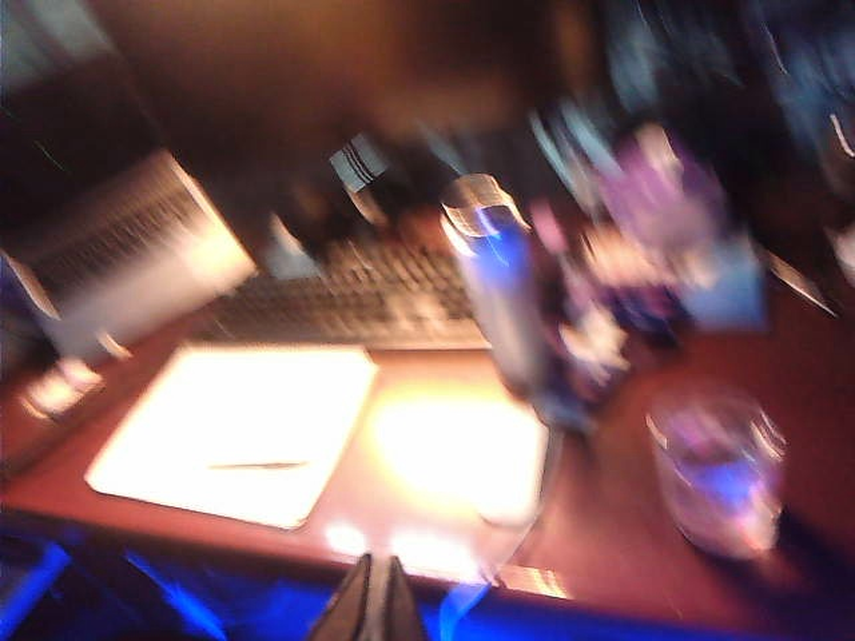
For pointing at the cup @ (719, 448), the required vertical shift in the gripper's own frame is down.
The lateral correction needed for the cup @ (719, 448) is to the right.
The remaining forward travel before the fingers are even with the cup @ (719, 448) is 12 inches.
